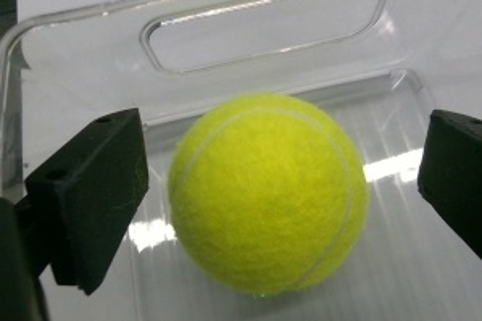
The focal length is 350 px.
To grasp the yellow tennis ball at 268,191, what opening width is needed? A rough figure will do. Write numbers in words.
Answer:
Six centimetres.
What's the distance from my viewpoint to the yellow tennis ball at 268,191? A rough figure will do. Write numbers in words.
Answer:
Nine centimetres.
